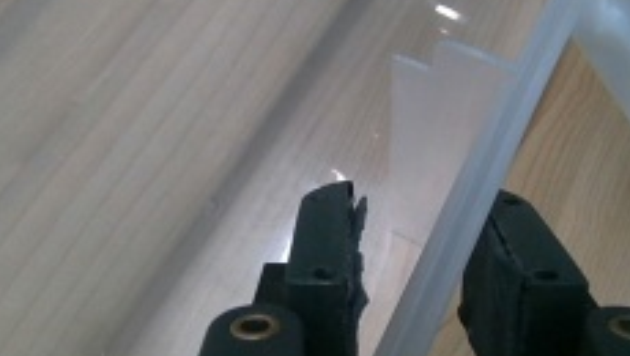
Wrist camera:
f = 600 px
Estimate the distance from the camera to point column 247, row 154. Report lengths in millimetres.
197

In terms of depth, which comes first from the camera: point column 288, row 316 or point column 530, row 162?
point column 288, row 316

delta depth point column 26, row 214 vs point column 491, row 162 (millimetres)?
108

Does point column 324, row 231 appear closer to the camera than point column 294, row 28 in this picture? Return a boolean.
True

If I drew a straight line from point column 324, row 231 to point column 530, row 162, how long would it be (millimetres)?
119

